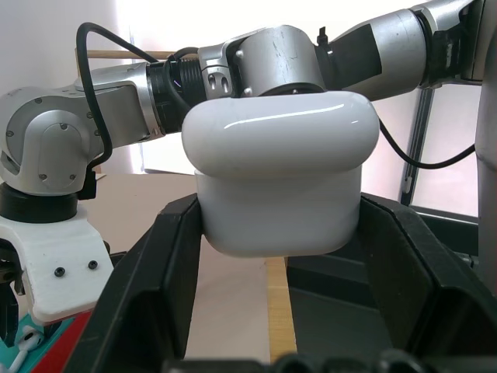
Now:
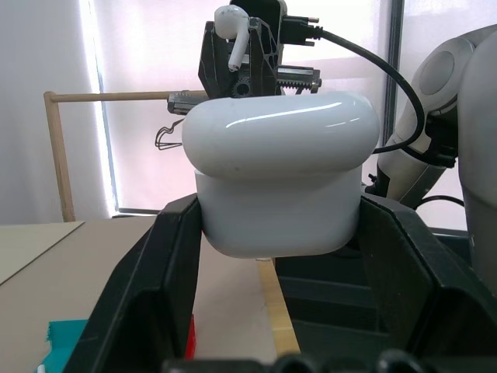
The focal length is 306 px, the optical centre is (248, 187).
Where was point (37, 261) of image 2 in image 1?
hidden
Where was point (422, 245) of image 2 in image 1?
on the gripper
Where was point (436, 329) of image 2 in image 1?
on the gripper
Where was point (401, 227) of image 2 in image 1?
on the gripper
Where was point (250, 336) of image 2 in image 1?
[268, 291]
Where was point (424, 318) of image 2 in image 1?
on the gripper
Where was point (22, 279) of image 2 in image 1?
hidden
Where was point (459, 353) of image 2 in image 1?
on the gripper
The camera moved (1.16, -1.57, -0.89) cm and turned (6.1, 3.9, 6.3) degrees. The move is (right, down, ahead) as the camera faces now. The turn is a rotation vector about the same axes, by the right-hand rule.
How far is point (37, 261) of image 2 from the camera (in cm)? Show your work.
Same point in image 1: hidden, so can't triangulate
Depth ≈ 55.1 cm
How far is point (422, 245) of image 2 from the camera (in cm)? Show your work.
Same point in image 1: it moves with the camera, so can't triangulate
Depth ≈ 6.5 cm
